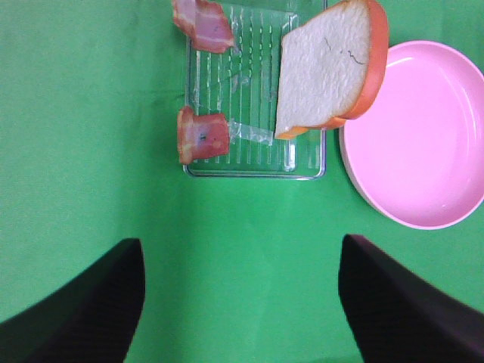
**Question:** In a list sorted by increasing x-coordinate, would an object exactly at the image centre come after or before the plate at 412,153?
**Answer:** Before

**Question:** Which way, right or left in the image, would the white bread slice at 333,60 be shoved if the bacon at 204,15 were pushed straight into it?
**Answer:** Right

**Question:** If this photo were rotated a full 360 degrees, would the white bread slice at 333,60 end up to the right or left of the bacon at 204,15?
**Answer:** Right

